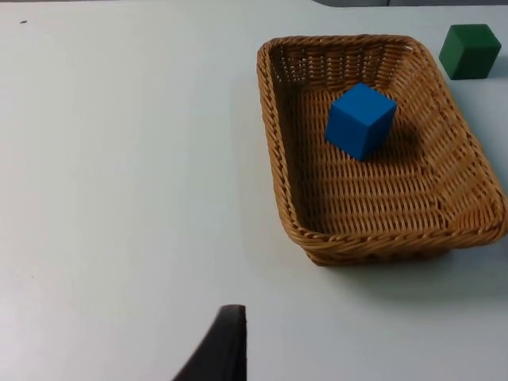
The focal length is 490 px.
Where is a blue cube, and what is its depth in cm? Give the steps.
Pixel: (359, 121)
Opposite edges: (341, 150), (376, 90)
Apparent size = sqrt((376 - 341)^2 + (150 - 90)^2) = 69 px
Actual size: about 7.3 cm
Depth = focal length * actual size / apparent size = 490 * 7.3 / 69 = 51.8 cm
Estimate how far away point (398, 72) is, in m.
0.600
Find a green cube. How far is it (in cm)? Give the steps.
Pixel: (470, 51)
Opposite edges: (470, 24), (470, 78)
Apparent size = 78 - 24 = 54 px
Actual size: about 7.0 cm
Depth = focal length * actual size / apparent size = 490 * 7.0 / 54 = 63.5 cm
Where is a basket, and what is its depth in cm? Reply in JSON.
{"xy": [374, 151], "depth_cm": 54.4}
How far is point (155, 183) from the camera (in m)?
0.523
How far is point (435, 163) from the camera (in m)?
0.517
